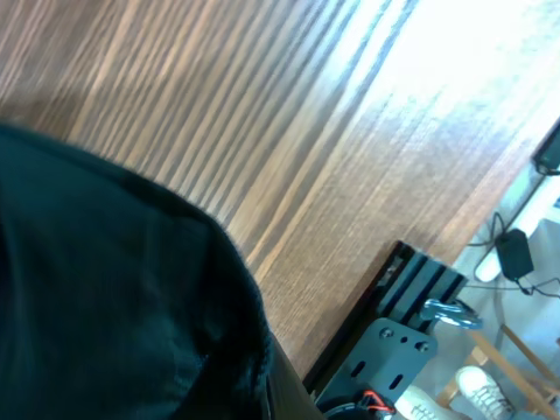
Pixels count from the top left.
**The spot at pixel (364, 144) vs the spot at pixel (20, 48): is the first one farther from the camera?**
Yes

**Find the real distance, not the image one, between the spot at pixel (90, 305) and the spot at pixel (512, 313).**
Approximately 1.635 metres.

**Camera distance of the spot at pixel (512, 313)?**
That's 1.480 metres.

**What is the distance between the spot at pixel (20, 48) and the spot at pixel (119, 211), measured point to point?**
It's about 0.094 metres.

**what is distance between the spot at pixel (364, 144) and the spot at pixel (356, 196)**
I'd say 0.036 metres.

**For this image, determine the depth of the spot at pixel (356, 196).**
0.263 metres from the camera.

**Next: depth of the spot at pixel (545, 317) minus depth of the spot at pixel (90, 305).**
About 1.332 metres further away.

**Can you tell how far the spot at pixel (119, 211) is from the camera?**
0.195 metres.

